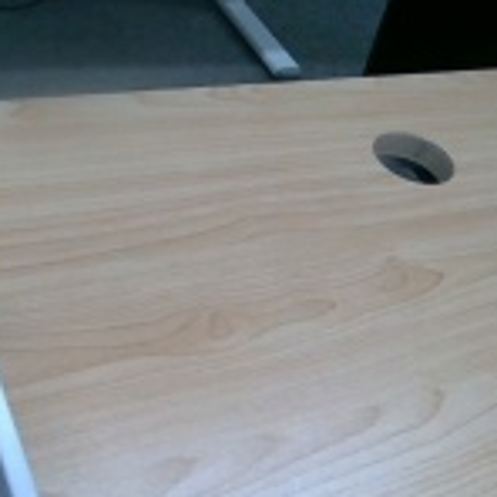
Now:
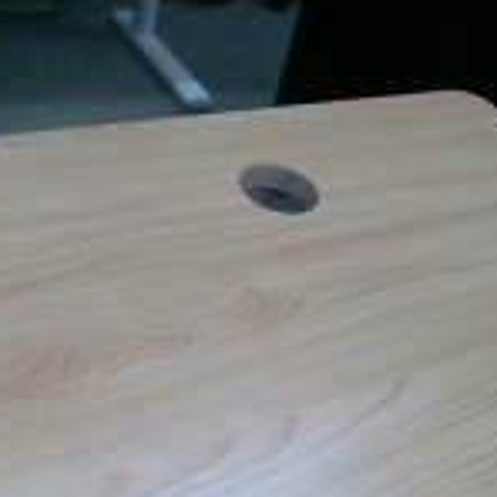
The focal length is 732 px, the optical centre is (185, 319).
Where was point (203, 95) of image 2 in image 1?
[291, 64]
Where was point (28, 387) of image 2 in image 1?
[176, 344]
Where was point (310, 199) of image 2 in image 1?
[445, 171]
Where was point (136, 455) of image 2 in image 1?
[285, 417]
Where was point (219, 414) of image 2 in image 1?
[366, 382]
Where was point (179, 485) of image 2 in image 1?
[329, 450]
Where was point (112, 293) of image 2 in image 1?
[253, 255]
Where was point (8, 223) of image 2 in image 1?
[148, 179]
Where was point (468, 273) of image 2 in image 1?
out of view
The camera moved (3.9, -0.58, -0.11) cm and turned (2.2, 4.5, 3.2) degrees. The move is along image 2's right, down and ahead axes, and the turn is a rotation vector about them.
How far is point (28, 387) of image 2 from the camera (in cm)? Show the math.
Match in image 1: (176, 344)
Lens distortion: small
Without the rotation = (176, 344) rotated by (-2.2, -4.5, -3.2) degrees = (120, 374)
Parallax in x = 120 - 28 = 92 px
Pixels from centre = 120 - 185 = -65 px
Depth = (focal length * move right - pixels from centre * move ahead) / parallax = (732 * 3.9 - (-65) * (-0.11)) / 92 = (2854.8 - 7.15) / 92 = 2847.65 / 92 = 31.0 cm
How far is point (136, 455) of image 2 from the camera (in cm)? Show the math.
Match in image 1: (285, 417)
Lens distortion: small
Without the rotation = (285, 417) rotated by (-2.2, -4.5, -3.2) degrees = (233, 441)
Parallax in x = 233 - 136 = 97 px
Pixels from centre = 233 - 185 = 48 px
Depth = (focal length * move right - pixels from centre * move ahead) / parallax = (732 * 3.9 - 48 * (-0.11)) / 97 = (2854.8 - (-5.28)) / 97 = 2860.08 / 97 = 29.5 cm
